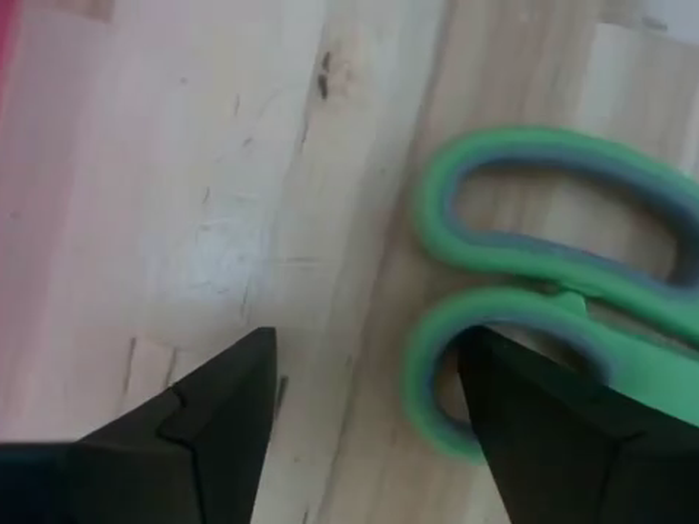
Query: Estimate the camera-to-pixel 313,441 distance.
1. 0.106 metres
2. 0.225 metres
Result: 1. 0.106 metres
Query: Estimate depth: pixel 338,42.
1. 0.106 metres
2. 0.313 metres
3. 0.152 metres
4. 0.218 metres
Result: 1. 0.106 metres
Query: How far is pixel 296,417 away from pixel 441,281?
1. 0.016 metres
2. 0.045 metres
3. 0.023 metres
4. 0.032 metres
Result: 2. 0.045 metres
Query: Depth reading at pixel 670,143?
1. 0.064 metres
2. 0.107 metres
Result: 2. 0.107 metres
